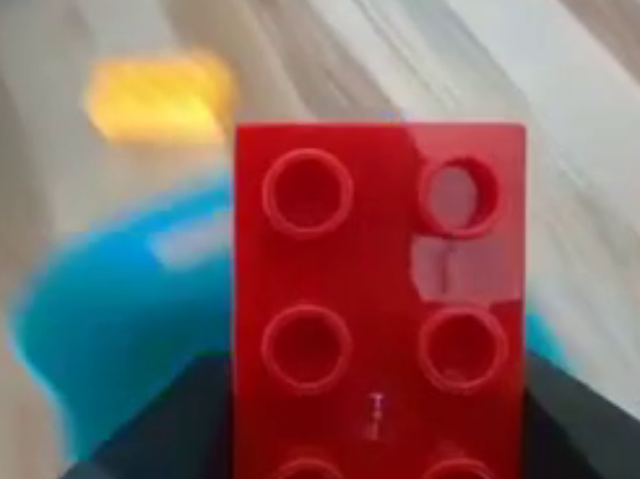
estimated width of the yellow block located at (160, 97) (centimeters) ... 4.0
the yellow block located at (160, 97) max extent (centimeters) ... 7.2
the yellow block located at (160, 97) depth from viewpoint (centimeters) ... 39.8
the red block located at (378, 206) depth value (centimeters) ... 8.8
